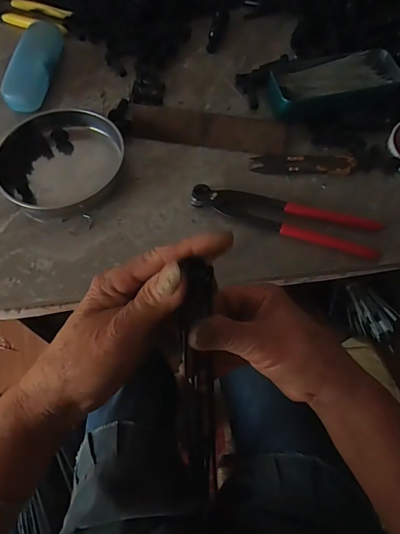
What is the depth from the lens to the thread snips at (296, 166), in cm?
43.6
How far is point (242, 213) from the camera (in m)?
0.394
